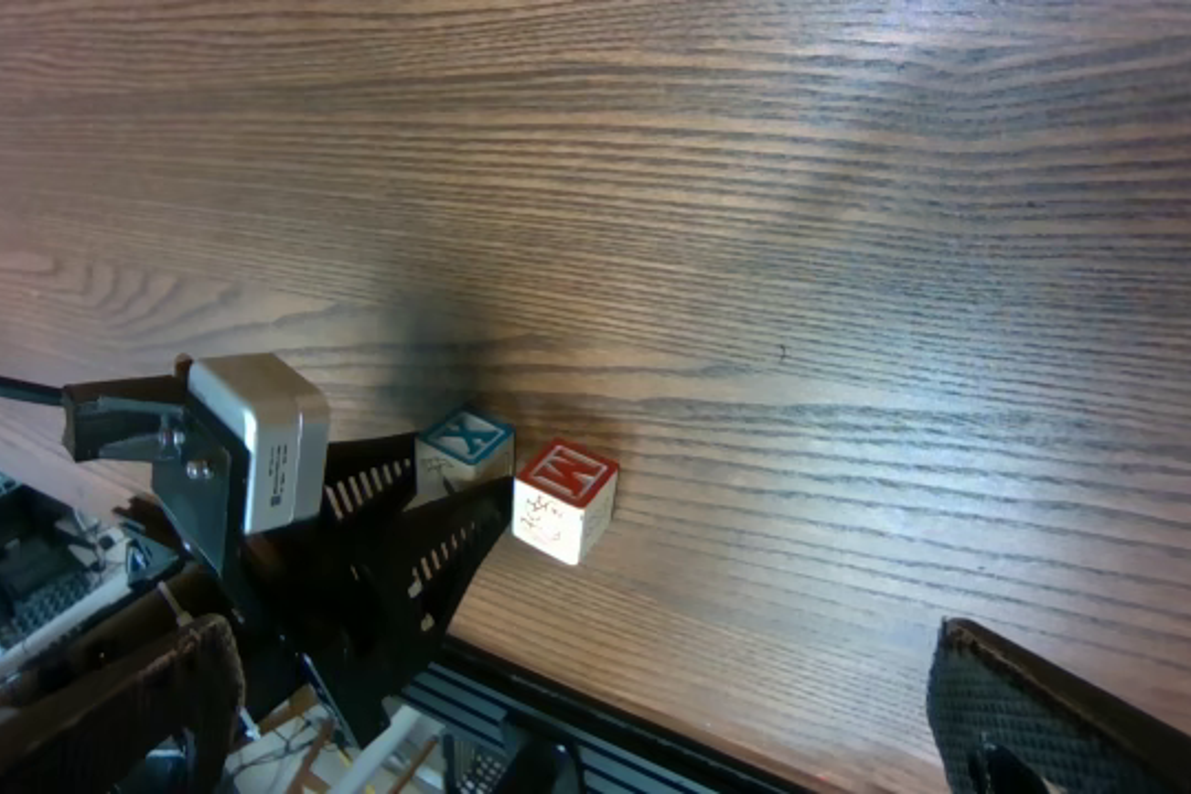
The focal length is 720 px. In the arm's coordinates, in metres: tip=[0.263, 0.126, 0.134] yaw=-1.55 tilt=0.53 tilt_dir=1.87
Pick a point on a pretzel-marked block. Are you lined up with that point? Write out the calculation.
Pretzel-marked block: pixel (466, 444)
Going straight down, the gripper lands at: (832, 279)
Offset right in the image ≈ -0.125 m
Offset up in the image ≈ -0.092 m
Image right, in the arm's axes = (cos(yaw), sin(yaw)) = (cos(-1.55), sin(-1.55)) = (0.021, -1.000)
Image up, in the arm's axes = (-sin(yaw), cos(yaw)) = (1.000, 0.021)
Move = offset right × image right + offset up × image up = -0.125 × (0.021, -1.000) + (-0.092) × (1.000, 0.021) = (-0.095, 0.123) m
Target = tip + move = (0.263, 0.126) + (-0.095, 0.123) = (0.168, 0.249) m
Length of the move = √((-0.095)² + 0.123²) = 0.155 m
Lined up (within 0.02 m)? 0.155 ≥ 0.02, so no
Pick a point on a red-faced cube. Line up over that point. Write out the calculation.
Red-faced cube: pixel (565, 486)
Going straight down, the gripper lands at: (832, 279)
Offset right in the image ≈ -0.076 m
Offset up in the image ≈ -0.090 m
Image right, in the arm's axes = (cos(yaw), sin(yaw)) = (cos(-1.55), sin(-1.55)) = (0.021, -1.000)
Image up, in the arm's axes = (-sin(yaw), cos(yaw)) = (1.000, 0.021)
Move = offset right × image right + offset up × image up = -0.076 × (0.021, -1.000) + (-0.090) × (1.000, 0.021) = (-0.092, 0.074) m
Target = tip + move = (0.263, 0.126) + (-0.092, 0.074) = (0.171, 0.200) m
Length of the move = √((-0.092)² + 0.074²) = 0.118 m
Already lined up (within 0.02 m)? 0.118 ≥ 0.02, so no
